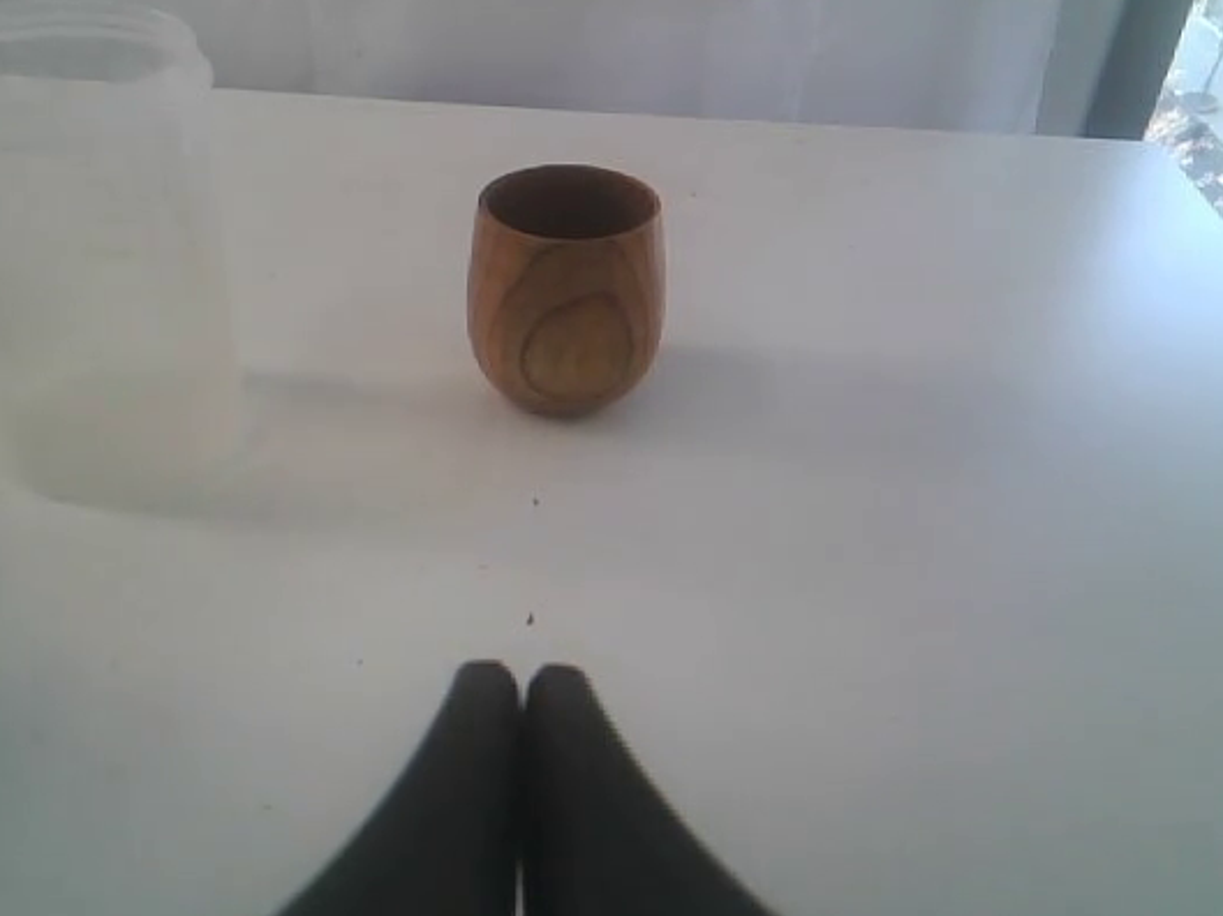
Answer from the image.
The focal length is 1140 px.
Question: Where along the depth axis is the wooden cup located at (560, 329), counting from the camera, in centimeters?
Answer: Around 43.1 centimeters.

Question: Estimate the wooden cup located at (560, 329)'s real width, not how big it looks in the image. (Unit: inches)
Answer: Around 2.9 inches across.

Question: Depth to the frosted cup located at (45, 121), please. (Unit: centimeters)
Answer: About 32.3 centimeters.

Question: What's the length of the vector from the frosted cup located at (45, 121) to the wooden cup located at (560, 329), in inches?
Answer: I'd say 7.5 inches.

